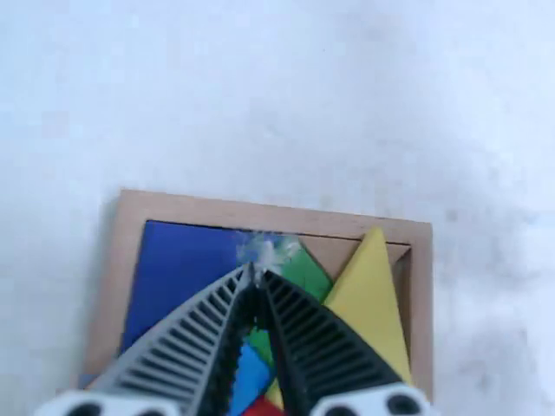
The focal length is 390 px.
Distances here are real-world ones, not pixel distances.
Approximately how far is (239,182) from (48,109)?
0.068 metres

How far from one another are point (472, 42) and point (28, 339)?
205mm

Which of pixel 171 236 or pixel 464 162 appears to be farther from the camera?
pixel 464 162

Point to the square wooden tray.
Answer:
(259, 211)

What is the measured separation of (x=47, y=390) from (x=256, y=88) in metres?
0.120

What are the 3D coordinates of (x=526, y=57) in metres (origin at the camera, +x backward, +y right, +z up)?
(-0.181, 0.118, 0.067)

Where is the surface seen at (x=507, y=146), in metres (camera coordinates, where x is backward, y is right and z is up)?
(-0.168, 0.101, 0.024)

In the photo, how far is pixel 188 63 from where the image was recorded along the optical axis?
147 mm

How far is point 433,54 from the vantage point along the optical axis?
0.560 feet

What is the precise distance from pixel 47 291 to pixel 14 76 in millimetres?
73

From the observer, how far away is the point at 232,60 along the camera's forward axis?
0.497 feet

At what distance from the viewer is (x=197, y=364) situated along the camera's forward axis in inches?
3.49

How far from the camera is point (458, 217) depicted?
15.6 centimetres

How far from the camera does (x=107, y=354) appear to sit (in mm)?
112

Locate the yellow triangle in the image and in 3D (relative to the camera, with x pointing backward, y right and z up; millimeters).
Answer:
(368,298), at (-130, 33, -31)

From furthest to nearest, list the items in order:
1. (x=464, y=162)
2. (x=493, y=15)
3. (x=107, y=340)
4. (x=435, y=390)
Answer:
1. (x=493, y=15)
2. (x=464, y=162)
3. (x=435, y=390)
4. (x=107, y=340)

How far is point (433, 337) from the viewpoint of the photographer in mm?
136

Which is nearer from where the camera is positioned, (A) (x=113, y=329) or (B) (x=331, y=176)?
(A) (x=113, y=329)

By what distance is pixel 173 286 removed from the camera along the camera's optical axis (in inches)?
4.67
